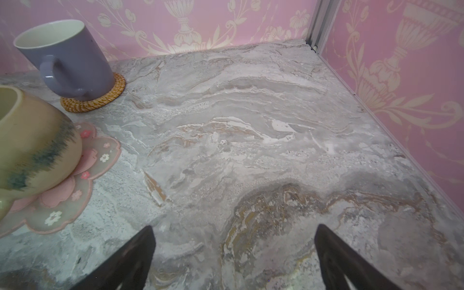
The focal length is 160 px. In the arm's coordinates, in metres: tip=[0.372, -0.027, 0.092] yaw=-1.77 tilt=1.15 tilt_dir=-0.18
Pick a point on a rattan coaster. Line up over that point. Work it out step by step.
Rattan coaster: pixel (100, 99)
Spot straight below the gripper: (235, 253)
Error right in the picture: about -0.231 m
Error up in the picture: about 0.214 m
Picture right, in the arm's axes = (cos(yaw), sin(yaw)) = (cos(-1.77), sin(-1.77)) = (-0.198, -0.980)
Picture up, in the arm's axes = (-sin(yaw), cos(yaw)) = (0.980, -0.198)
Move = error right * picture right + error up * picture up = -0.231 * (-0.198, -0.980) + 0.214 * (0.980, -0.198) = (0.255, 0.184) m
Goal = tip + move = (0.372, -0.027) + (0.255, 0.184) = (0.627, 0.157) m
Distance to move = sqrt(0.255^2 + 0.184^2) = 0.314 m
Lined up to begin with (within 0.02 m)? 0.314 >= 0.02, so no
